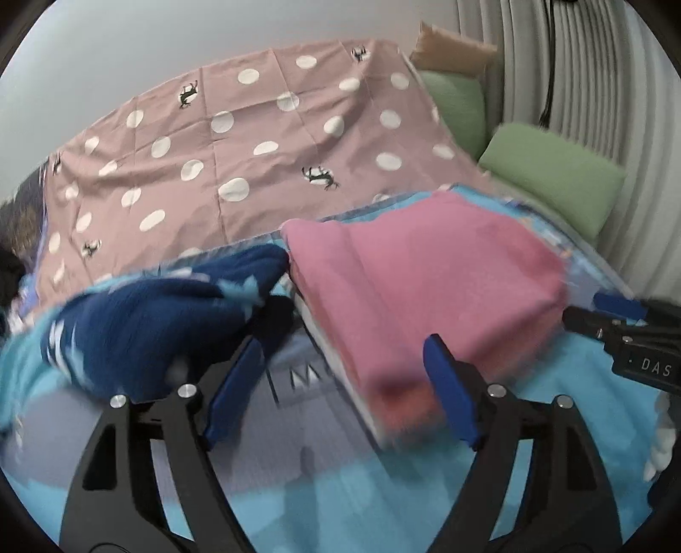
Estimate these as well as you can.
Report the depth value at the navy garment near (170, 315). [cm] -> Maybe 13.1 centimetres.
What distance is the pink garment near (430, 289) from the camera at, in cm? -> Somewhere near 15.4 centimetres.
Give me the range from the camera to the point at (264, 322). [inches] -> About 8.8 inches from the camera.
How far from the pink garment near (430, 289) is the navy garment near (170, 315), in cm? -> 15.9 centimetres or so.
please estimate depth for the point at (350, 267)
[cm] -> 17.6 centimetres, roughly.
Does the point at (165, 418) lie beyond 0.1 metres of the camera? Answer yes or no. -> no
